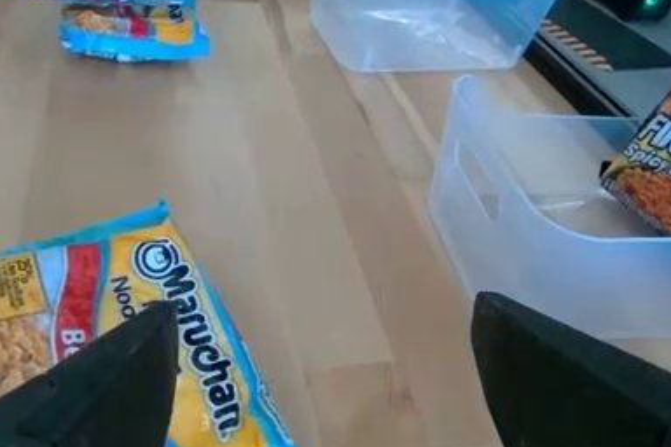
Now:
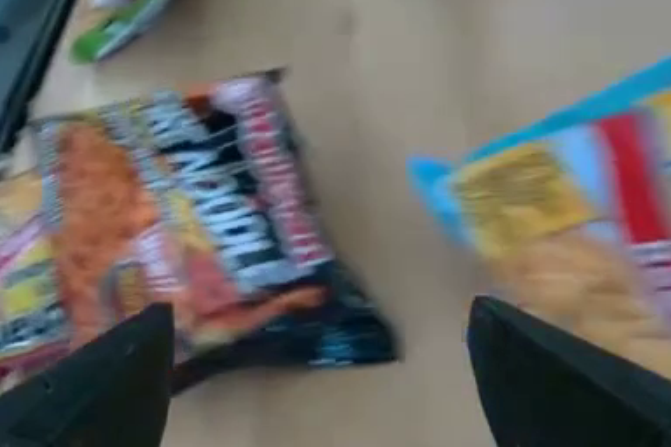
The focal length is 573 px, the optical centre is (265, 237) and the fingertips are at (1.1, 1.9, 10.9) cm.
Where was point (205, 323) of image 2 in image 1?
out of view
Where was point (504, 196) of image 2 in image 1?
out of view
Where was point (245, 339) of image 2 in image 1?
out of view
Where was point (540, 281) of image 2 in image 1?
out of view
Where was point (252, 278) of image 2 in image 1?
out of view
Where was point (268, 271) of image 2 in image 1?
out of view
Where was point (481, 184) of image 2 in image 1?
out of view
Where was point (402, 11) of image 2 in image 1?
[8, 140]
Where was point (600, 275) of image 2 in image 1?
[27, 350]
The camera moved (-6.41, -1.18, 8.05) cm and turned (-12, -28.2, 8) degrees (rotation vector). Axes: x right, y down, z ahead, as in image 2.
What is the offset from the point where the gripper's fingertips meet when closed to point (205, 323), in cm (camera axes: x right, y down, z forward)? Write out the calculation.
Match in image 1: out of view, so can't triangulate
Depth by eye ~ 19.1 cm
Right of the camera = (x - centre x) * depth / focal length = (205 - 265) * 19.1 / 573 = -2.0 cm
Down from the camera = (y - centre y) * depth / focal length = (323 - 237) * 19.1 / 573 = 2.9 cm
Offset = (right, down, depth) - fingertips = (-2.0, 2.9, 19.1) - (1.1, 1.9, 10.9) = (-3.1, 1.0, 8.2) cm
Between the fingers? no
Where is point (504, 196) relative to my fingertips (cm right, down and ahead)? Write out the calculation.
Match in image 1: out of view, so can't triangulate
Depth by eye ~ 17.8 cm
Right of the camera = (x - centre x) * depth / focal length = (504 - 265) * 17.8 / 573 = 7.4 cm
Down from the camera = (y - centre y) * depth / focal length = (196 - 237) * 17.8 / 573 = -1.3 cm
Offset = (right, down, depth) - fingertips = (7.4, -1.3, 17.8) - (1.1, 1.9, 10.9) = (6.3, -3.2, 6.9) cm
Between the fingers? no
